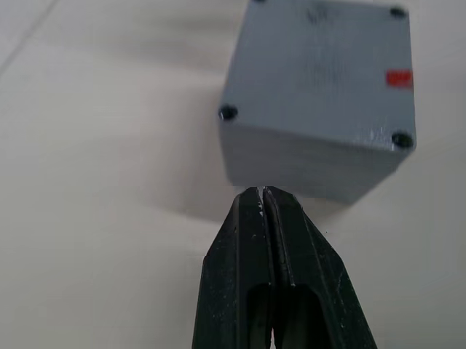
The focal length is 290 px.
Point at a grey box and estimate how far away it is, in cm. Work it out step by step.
Position in the image: (316, 113)
Endpoints: (224, 91), (413, 108)
Size in pixels = √((413 − 224)² + (108 − 91)²) = 190 px
True size ≈ 7.4 cm
Distance from the camera = focal length × true size ÷ size in pixels = 290 × 7.4 ÷ 190 = 11.3 cm
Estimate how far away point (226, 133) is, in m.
0.116
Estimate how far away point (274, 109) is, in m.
0.111
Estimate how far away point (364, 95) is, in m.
0.112
